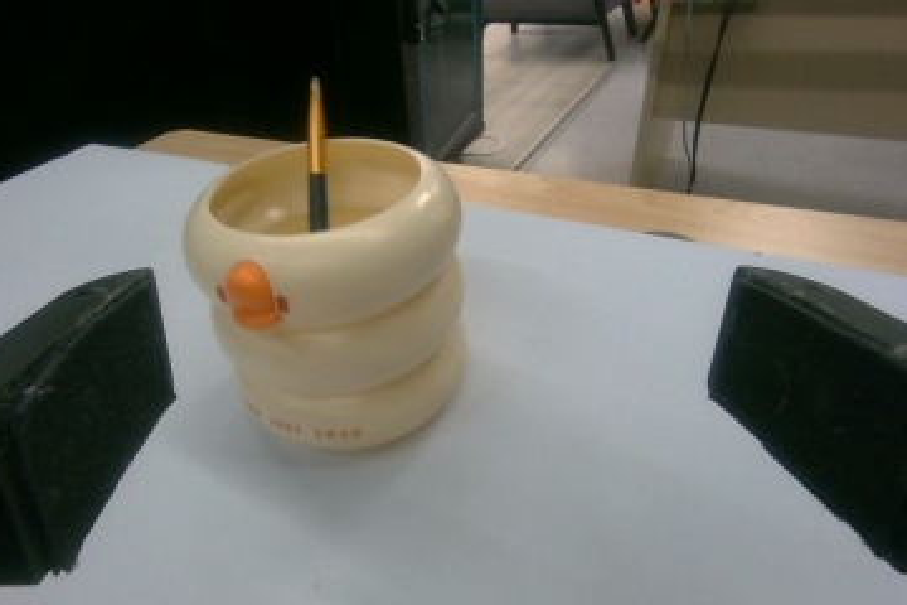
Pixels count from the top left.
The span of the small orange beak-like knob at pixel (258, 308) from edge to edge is 2.1cm.
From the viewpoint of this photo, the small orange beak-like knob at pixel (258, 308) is 17.2cm away.
